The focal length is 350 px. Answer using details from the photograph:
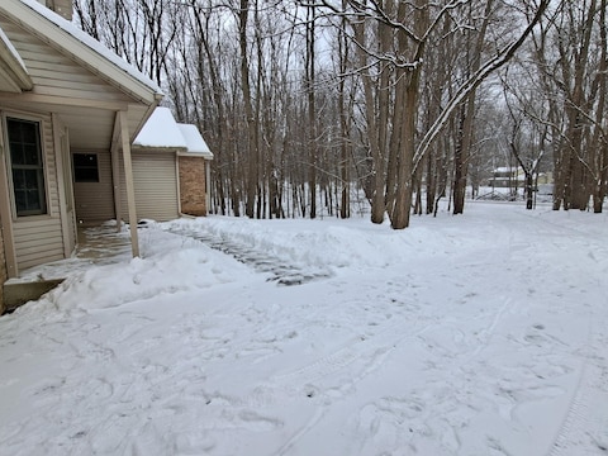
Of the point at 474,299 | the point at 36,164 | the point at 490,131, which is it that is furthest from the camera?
the point at 490,131

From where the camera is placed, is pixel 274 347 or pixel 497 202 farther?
pixel 497 202

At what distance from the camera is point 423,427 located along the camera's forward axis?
2.23m

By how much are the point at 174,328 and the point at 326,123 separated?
16.5 meters

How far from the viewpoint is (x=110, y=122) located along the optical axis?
7.86 meters

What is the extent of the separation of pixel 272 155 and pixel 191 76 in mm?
8331

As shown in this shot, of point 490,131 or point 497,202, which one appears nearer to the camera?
point 490,131

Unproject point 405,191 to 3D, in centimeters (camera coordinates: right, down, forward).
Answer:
(276, -98, 961)

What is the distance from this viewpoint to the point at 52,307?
4649 millimetres

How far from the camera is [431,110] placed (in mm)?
15537

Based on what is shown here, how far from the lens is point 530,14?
41.8ft

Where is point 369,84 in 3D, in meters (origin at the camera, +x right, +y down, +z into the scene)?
(2.24, -4.93, 12.15)

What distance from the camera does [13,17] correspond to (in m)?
4.59

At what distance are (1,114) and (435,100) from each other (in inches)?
575

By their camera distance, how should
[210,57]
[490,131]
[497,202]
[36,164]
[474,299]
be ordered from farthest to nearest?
[497,202] → [490,131] → [210,57] → [36,164] → [474,299]

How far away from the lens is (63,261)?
635 cm

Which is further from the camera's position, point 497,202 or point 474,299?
point 497,202

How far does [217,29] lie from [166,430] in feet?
70.9

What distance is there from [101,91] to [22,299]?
129 inches

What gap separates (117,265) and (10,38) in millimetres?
3437

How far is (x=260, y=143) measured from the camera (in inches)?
740

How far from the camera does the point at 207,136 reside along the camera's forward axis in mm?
22170

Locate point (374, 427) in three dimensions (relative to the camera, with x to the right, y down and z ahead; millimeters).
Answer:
(445, 1261, 2243)
